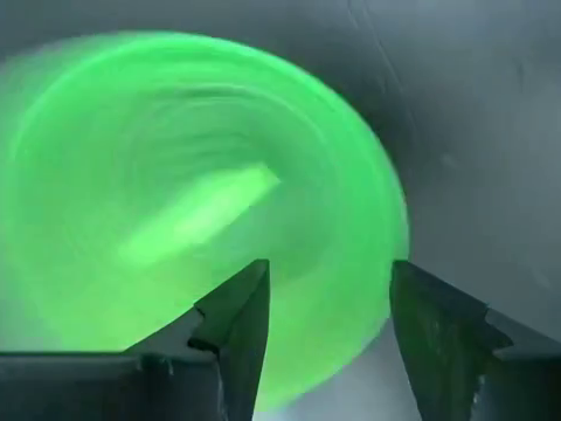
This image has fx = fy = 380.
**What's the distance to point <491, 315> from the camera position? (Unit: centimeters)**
6.9

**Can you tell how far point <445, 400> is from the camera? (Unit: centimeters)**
7.2

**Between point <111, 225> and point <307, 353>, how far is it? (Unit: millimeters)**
92

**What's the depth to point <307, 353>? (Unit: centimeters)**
15.0

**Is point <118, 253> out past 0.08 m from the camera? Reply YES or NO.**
YES

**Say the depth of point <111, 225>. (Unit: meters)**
0.148

